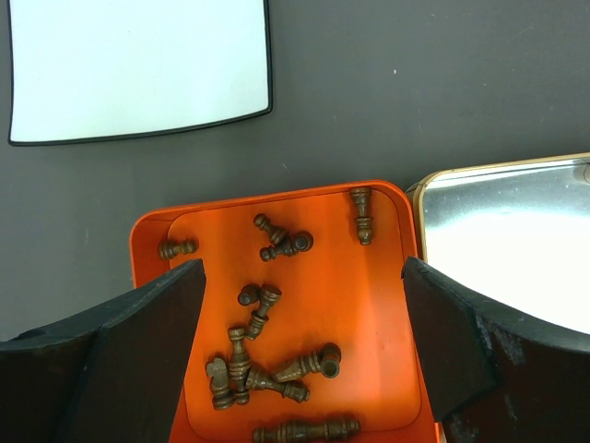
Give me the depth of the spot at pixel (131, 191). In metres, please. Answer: It's roughly 0.297 metres from the lens.
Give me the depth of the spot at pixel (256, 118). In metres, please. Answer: It's roughly 0.287 metres from the lens.
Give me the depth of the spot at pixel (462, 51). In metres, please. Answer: It's roughly 0.272 metres from the lens.
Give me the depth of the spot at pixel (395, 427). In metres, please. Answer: It's roughly 0.269 metres from the lens.
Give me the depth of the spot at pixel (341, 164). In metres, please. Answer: It's roughly 0.280 metres from the lens.
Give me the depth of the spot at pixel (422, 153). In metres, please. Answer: It's roughly 0.274 metres from the lens.
